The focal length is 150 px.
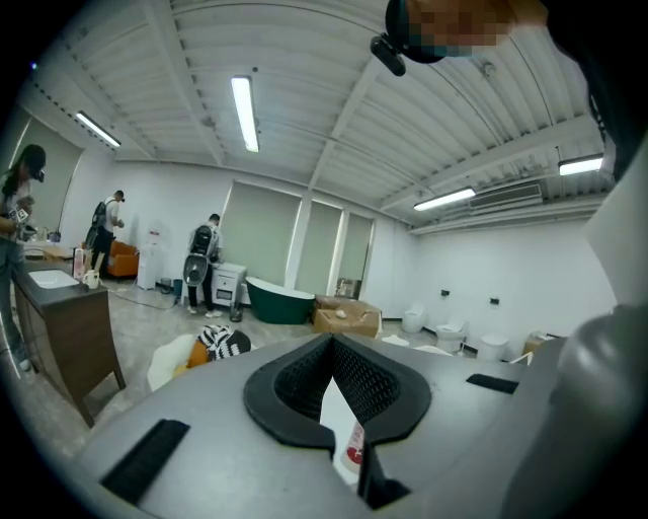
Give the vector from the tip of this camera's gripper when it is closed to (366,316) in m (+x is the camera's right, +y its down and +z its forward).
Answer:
(0.508, 0.717, 1.805)

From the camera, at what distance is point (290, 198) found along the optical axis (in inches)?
120.21

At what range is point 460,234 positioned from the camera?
270.6 cm

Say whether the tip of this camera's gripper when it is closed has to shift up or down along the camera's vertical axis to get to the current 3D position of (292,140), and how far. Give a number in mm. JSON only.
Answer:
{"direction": "up", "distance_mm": 1785}

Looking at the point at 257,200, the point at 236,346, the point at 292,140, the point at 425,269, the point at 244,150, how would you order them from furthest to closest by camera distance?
the point at 425,269
the point at 257,200
the point at 244,150
the point at 292,140
the point at 236,346

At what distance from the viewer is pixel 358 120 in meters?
1.366

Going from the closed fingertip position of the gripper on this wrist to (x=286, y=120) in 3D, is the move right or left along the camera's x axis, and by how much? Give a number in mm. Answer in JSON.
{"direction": "left", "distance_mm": 523}

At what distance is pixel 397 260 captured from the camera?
144.28 inches

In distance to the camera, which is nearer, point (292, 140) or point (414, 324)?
point (292, 140)

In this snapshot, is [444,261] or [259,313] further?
[444,261]

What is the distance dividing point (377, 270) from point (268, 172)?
10.245 feet

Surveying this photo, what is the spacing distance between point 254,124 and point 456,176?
260.7 cm

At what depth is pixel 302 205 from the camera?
3086mm

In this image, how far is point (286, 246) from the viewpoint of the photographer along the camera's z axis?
9.926ft

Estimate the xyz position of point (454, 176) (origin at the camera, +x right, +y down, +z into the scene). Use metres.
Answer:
(1.740, -1.118, 1.588)

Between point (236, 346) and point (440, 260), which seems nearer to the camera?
point (236, 346)

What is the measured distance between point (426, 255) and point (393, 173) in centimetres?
234.8

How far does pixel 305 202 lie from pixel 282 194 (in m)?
0.502

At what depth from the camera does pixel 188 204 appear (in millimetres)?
2347

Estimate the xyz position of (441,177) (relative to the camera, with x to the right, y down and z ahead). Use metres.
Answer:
(1.689, -1.185, 1.783)

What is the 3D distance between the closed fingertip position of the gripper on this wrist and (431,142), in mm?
2299

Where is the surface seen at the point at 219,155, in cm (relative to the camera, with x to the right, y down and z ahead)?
(-193.2, -184.9, 210.3)

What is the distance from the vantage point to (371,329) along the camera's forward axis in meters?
1.904

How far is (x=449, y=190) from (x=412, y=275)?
235.6 centimetres

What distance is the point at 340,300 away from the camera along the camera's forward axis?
2649mm

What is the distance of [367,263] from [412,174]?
2057 mm

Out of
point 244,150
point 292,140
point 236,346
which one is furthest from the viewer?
point 244,150
